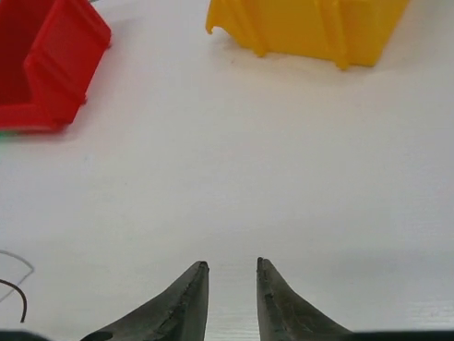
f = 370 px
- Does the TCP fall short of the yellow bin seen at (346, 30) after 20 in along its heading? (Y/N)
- N
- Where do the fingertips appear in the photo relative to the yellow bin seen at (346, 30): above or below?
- below
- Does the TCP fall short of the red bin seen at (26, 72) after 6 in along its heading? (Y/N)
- Y
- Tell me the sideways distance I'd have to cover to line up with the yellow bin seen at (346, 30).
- 3.3 in right
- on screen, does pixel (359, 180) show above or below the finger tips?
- above
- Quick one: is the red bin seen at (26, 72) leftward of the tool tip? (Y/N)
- Y
